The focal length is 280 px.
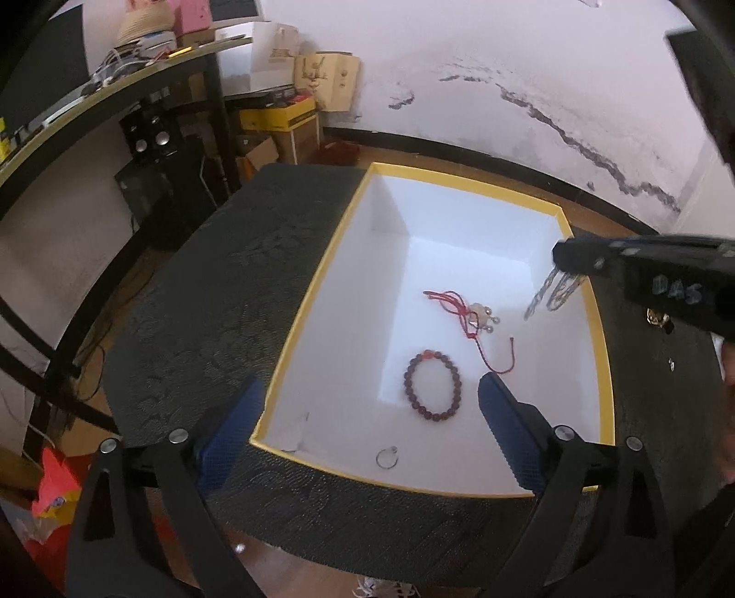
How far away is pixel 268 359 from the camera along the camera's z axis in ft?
0.900

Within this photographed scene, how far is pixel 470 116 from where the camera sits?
1.219 metres

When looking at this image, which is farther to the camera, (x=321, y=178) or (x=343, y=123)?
(x=343, y=123)

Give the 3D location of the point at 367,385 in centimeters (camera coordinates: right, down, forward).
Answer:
(-0.1, 8.3, 25.9)

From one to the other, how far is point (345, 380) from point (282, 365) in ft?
0.358

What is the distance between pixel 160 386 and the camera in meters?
0.242

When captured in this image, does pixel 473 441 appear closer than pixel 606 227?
Yes

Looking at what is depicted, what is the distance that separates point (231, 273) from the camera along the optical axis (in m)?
0.341

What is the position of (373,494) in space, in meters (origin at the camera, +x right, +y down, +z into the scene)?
(0.004, 0.168, 0.199)

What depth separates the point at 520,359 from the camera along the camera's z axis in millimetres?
276

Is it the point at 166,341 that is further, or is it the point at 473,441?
the point at 166,341

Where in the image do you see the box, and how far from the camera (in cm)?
(317, 285), 20.4 cm

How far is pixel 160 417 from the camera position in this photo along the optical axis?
221 millimetres

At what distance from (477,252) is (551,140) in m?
1.419

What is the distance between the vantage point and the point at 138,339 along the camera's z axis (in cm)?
27.3

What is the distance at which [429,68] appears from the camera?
106.9cm

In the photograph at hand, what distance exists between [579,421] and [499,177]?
62.10 inches

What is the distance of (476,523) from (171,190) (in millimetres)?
1079

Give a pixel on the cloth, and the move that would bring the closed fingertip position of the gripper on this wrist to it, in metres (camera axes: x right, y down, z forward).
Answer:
[221, 294], offset (-0.185, -0.039, 0.190)

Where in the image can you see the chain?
[557, 293]
